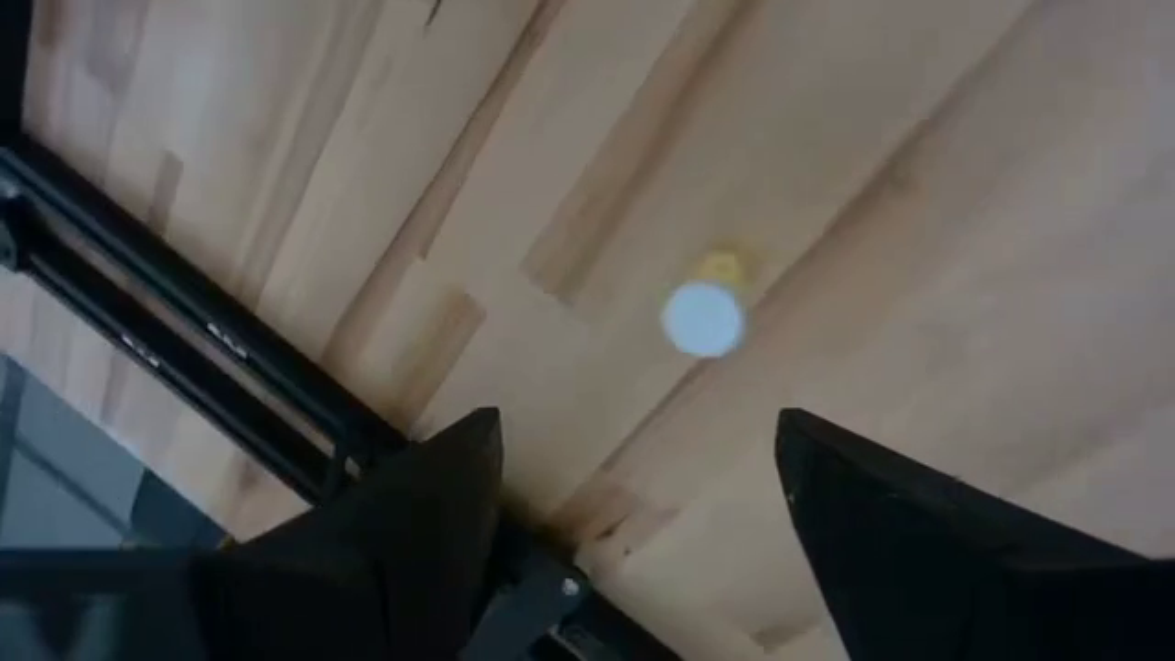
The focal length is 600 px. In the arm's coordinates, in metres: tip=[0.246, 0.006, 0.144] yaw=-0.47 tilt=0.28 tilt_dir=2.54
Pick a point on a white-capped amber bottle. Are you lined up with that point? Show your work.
White-capped amber bottle: pixel (704, 316)
Where the gripper would land: (704, 305)
Error right in the picture ≈ 0.000 m
Error up in the picture ≈ -0.004 m
Picture right, in the arm's axes = (cos(yaw), sin(yaw)) = (cos(-0.47), sin(-0.47)) = (0.892, -0.453)
Picture up, in the arm's axes = (-sin(yaw), cos(yaw)) = (0.453, 0.892)
Move = error right × picture right + error up × picture up = 0.000 × (0.892, -0.453) + (-0.004) × (0.453, 0.892) = (-0.002, -0.004) m
Goal = tip + move = (0.246, 0.006) + (-0.002, -0.004) = (0.244, 0.002) m
Length of the move = √((-0.002)² + (-0.004)²) = 0.004 m
Lined up (within 0.02 m)? 0.004 < 0.02, so yes
